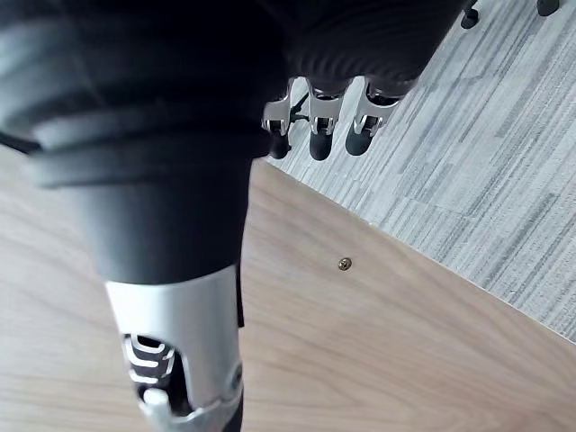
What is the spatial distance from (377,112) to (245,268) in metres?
0.162

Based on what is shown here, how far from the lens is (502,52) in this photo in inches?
37.37

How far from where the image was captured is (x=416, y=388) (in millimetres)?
325

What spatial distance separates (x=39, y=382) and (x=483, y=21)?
1.613m

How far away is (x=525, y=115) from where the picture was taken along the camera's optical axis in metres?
0.830

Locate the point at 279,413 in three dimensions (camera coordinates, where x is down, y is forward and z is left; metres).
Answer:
(0.188, 0.272, 0.002)

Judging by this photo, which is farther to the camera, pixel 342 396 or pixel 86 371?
pixel 342 396

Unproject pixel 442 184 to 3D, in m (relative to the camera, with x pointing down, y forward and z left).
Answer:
(-0.155, 0.968, -0.579)

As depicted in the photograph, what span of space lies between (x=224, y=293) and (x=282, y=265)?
0.639ft

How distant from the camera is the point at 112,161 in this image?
0.147ft

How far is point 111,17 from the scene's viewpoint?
0.038m

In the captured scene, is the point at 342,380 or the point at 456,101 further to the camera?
the point at 456,101

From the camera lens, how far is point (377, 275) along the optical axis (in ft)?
0.941

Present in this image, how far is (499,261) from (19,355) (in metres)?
0.997

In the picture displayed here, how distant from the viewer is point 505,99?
894mm

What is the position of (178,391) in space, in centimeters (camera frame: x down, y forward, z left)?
(3.7, 6.0, 2.3)

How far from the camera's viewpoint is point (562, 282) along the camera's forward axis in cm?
64.8

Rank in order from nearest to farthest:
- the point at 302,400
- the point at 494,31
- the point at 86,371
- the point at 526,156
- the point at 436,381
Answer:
the point at 86,371 → the point at 302,400 → the point at 436,381 → the point at 526,156 → the point at 494,31

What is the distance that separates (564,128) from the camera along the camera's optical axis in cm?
73.7

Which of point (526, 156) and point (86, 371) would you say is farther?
point (526, 156)

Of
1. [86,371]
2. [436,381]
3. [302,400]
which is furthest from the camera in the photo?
[436,381]

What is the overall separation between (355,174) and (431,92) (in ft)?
1.498

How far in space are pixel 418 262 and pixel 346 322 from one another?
0.105 m
